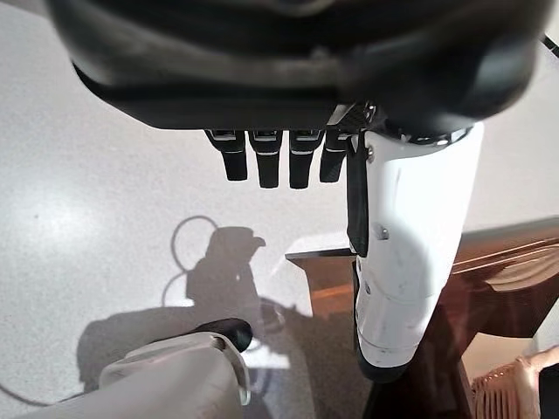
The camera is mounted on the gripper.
For this image, determine the depth of the surface at (490, 182). Round it.
=> About 80cm from the camera.
If I drew a straight line from the surface at (490, 182) to the surface at (228, 290), how long would it be? Round it.
=> Around 77cm.
Guess how far the surface at (169, 290) is from the lens. Round it.
=> Around 52cm.
